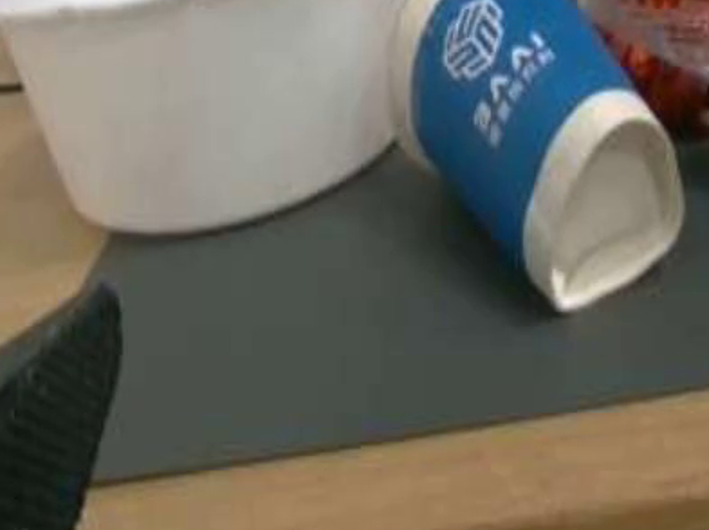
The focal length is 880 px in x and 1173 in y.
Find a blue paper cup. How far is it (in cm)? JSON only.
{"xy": [515, 103], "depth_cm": 30.1}
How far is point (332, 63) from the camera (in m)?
0.38
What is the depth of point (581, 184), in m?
0.29
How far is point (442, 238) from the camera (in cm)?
35.3
